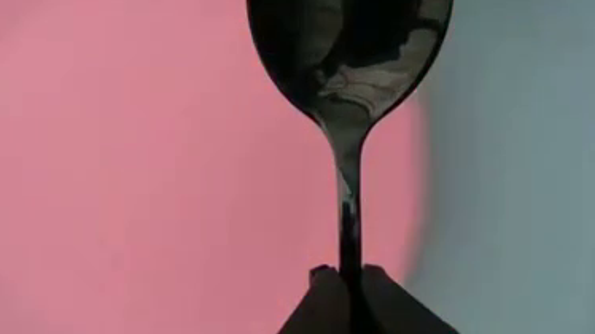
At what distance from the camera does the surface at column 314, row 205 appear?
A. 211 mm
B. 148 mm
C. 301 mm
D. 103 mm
A.
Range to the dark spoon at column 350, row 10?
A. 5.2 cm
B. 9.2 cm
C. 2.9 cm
B.
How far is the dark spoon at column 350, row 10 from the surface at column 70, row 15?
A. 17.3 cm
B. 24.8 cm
A.
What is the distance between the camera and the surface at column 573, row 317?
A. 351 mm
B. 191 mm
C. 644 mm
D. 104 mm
B.
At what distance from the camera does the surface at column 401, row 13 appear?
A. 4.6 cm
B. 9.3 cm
B.
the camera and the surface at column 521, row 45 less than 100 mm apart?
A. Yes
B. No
B.
